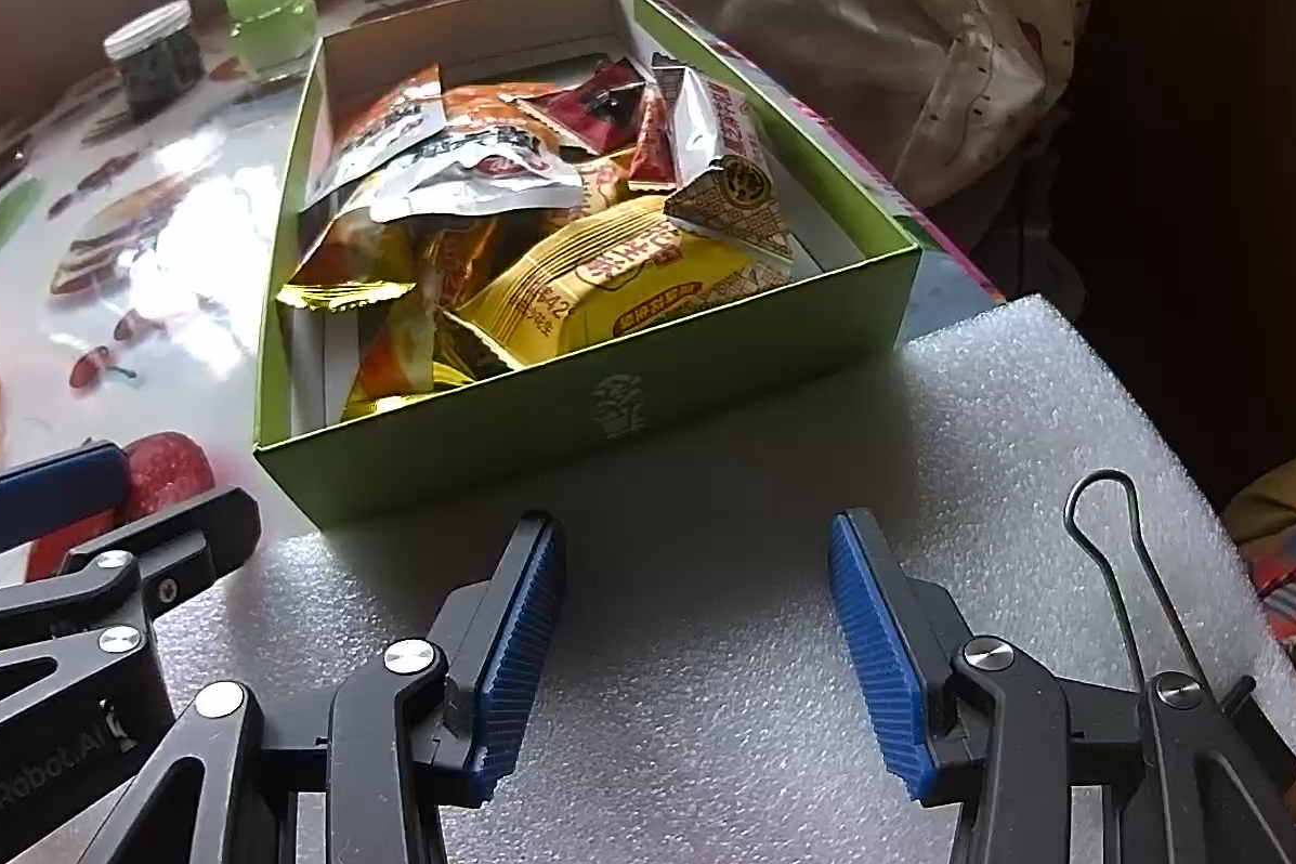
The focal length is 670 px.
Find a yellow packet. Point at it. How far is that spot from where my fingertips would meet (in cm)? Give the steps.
Where the fingertips would meet: at (697, 538), depth ≈ 12.9 cm
Yellow packet: at (625, 270), depth ≈ 14.3 cm
Ahead = object depth - fingertip depth = 14.3 - 12.9 = 1.4 cm
Right of the fingertips ≈ -1.6 cm
Down from the fingertips ≈ -5.5 cm
Distance = √(ahead² + right² + down²) = √(1.4² + (-1.6)² + (-5.5)²) = 5.9 cm
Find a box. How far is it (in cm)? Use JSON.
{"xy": [642, 382], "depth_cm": 13.4}
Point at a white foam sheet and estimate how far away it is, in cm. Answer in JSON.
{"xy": [703, 841], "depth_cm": 8.9}
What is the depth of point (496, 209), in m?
0.153
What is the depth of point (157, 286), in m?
0.193
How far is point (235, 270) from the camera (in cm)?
19.8
